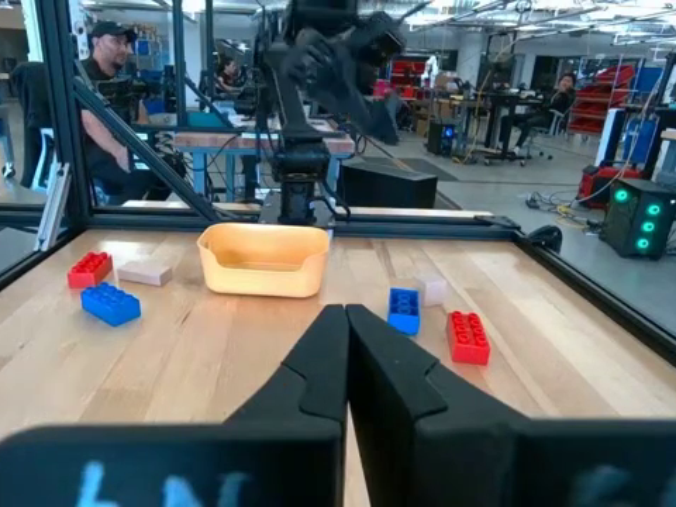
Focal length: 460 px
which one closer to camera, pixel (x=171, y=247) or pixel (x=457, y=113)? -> pixel (x=171, y=247)
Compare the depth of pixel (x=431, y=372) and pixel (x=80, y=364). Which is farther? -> pixel (x=80, y=364)
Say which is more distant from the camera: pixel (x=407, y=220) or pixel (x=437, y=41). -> pixel (x=437, y=41)
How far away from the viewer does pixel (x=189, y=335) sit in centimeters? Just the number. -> 44.2
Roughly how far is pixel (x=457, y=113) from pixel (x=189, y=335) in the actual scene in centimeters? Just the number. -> 529.1
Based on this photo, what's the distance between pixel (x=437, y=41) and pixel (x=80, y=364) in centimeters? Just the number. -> 551.5
